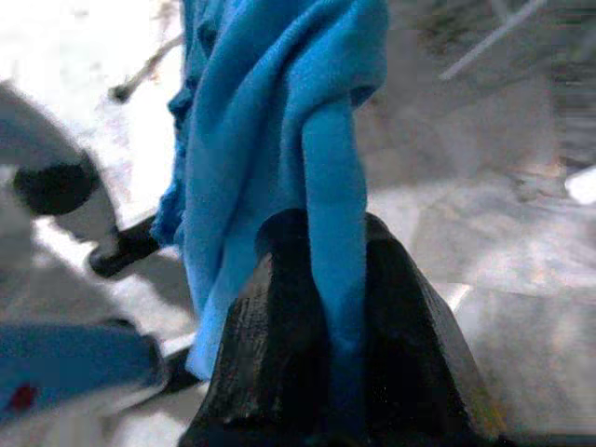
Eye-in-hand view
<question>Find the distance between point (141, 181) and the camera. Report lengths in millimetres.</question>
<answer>That's 827 mm.</answer>
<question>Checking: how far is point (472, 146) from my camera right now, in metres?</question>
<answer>The camera is 0.920 m from point (472, 146).</answer>
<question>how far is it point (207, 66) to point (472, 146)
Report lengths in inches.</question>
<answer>It comes to 37.6 in.</answer>
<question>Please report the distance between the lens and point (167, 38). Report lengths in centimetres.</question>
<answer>Its depth is about 98.3 cm.</answer>
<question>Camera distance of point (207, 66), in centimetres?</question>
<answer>9.1 cm from the camera.</answer>
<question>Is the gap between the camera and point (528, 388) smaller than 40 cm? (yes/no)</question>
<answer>no</answer>
